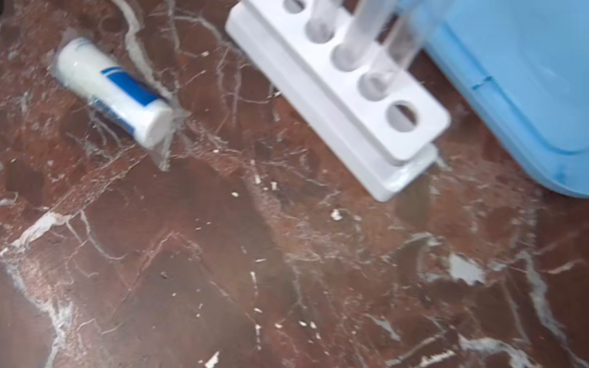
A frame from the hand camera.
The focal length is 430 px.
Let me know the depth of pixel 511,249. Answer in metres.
0.290 m.
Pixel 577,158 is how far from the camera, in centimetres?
30.0 cm.
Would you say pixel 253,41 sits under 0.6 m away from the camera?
Yes.
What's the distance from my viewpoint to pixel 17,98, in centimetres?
28.6 cm.
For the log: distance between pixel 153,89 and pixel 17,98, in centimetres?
10.3 cm.
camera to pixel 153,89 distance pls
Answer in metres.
0.295 m.
